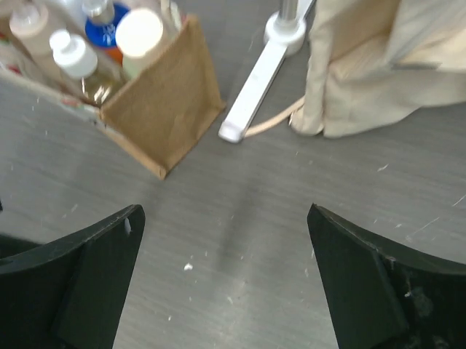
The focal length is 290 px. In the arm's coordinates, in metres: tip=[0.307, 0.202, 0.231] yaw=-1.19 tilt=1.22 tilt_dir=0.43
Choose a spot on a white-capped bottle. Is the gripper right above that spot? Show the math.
White-capped bottle: at (73, 54)
Going straight down, the gripper lands at: (252, 251)
Offset right in the image ~ -0.135 m
Offset up in the image ~ 0.145 m
Image right, in the arm's axes = (cos(yaw), sin(yaw)) = (cos(-1.19), sin(-1.19)) = (0.372, -0.928)
Image up, in the arm's axes = (-sin(yaw), cos(yaw)) = (0.928, 0.372)
Move = offset right * image right + offset up * image up = -0.135 * (0.372, -0.928) + 0.145 * (0.928, 0.372) = (0.084, 0.179) m
New position = tip + move = (0.307, 0.202) + (0.084, 0.179) = (0.391, 0.381) m
Distance to move = sqrt(0.084**2 + 0.179**2) = 0.198 m
Lined up (within 0.02 m)? 0.198 >= 0.02, so no
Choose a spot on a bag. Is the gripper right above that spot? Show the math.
Bag: at (164, 109)
Going straight down, the gripper lands at: (252, 251)
Offset right in the image ~ -0.083 m
Offset up in the image ~ 0.140 m
Image right, in the arm's axes = (cos(yaw), sin(yaw)) = (cos(-1.19), sin(-1.19)) = (0.372, -0.928)
Image up, in the arm's axes = (-sin(yaw), cos(yaw)) = (0.928, 0.372)
Move = offset right * image right + offset up * image up = -0.083 * (0.372, -0.928) + 0.140 * (0.928, 0.372) = (0.099, 0.129) m
New position = tip + move = (0.307, 0.202) + (0.099, 0.129) = (0.406, 0.331) m
Distance to move = sqrt(0.099**2 + 0.129**2) = 0.163 m
Lined up (within 0.02 m)? 0.163 >= 0.02, so no
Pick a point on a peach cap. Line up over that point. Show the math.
Peach cap: at (139, 33)
Going straight down, the gripper lands at: (252, 251)
Offset right in the image ~ -0.090 m
Offset up in the image ~ 0.185 m
Image right, in the arm's axes = (cos(yaw), sin(yaw)) = (cos(-1.19), sin(-1.19)) = (0.372, -0.928)
Image up, in the arm's axes = (-sin(yaw), cos(yaw)) = (0.928, 0.372)
Move = offset right * image right + offset up * image up = -0.090 * (0.372, -0.928) + 0.185 * (0.928, 0.372) = (0.138, 0.152) m
New position = tip + move = (0.307, 0.202) + (0.138, 0.152) = (0.445, 0.354) m
Distance to move = sqrt(0.138**2 + 0.152**2) = 0.205 m
Already lined up (within 0.02 m)? 0.205 >= 0.02, so no
